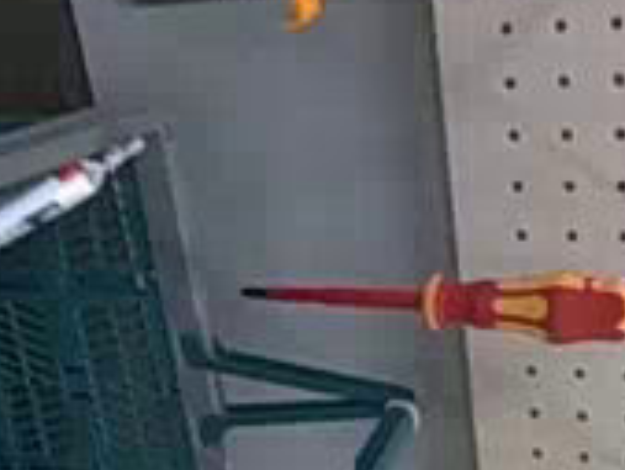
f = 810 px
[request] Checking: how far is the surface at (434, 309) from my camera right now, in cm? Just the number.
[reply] 37.9
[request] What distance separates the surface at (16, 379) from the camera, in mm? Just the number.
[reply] 495
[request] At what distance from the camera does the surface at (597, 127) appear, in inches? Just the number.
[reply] 15.7
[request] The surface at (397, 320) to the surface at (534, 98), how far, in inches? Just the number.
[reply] 7.6
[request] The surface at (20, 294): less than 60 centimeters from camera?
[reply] Yes
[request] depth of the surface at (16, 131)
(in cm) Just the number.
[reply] 38.9
